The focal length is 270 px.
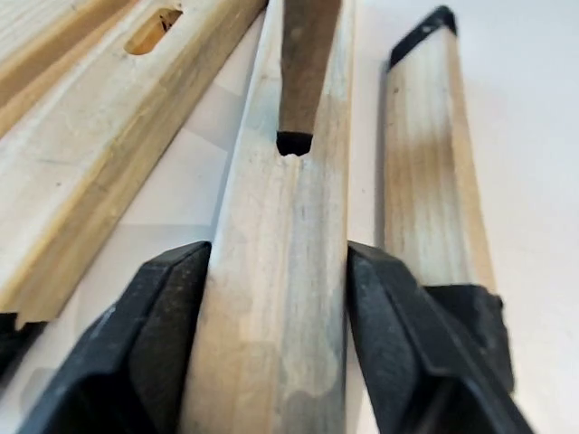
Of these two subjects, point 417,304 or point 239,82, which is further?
point 239,82

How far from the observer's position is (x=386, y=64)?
15.7 cm

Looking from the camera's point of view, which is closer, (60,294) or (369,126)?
(60,294)

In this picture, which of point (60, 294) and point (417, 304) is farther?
point (60, 294)

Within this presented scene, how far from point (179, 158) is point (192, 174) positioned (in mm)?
11

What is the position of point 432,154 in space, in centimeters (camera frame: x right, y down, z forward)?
(5.9, -3.1, 10.9)

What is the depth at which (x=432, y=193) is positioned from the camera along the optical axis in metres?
0.103

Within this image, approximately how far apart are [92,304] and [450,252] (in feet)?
0.400

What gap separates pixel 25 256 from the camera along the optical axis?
77 mm

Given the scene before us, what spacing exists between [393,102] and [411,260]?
8.5 cm

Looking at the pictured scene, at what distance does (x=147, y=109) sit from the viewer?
10.6 centimetres

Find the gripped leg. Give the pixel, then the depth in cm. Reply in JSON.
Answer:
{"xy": [281, 272], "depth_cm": 8.5}

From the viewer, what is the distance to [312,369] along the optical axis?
2.94 inches

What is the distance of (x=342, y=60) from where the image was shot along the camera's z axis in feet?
0.412

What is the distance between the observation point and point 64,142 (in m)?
0.094

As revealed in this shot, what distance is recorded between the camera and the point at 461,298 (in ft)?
0.263

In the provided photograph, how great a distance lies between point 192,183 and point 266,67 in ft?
0.194

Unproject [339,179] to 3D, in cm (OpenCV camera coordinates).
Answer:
(2.0, -1.9, 10.0)
